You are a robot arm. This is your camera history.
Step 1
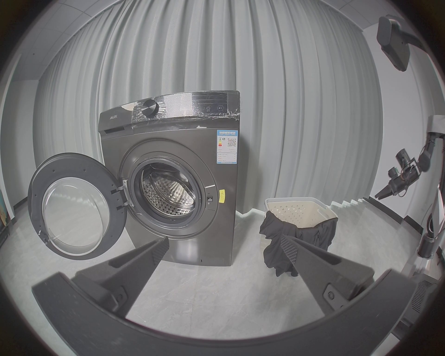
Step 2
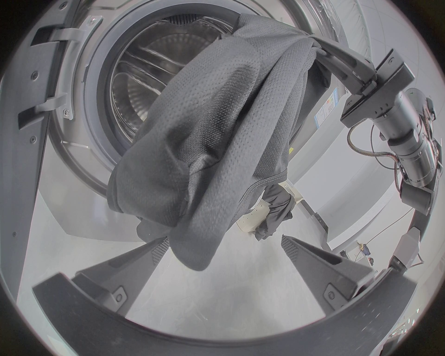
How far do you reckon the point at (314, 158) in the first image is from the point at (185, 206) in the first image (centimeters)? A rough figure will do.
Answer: 113 cm
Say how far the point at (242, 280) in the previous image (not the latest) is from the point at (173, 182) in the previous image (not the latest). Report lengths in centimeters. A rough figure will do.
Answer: 64 cm
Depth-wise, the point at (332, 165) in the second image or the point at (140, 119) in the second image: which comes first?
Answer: The point at (140, 119) in the second image
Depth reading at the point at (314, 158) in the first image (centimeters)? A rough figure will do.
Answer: 93 cm
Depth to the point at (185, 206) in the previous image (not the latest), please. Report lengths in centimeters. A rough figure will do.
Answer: 56 cm
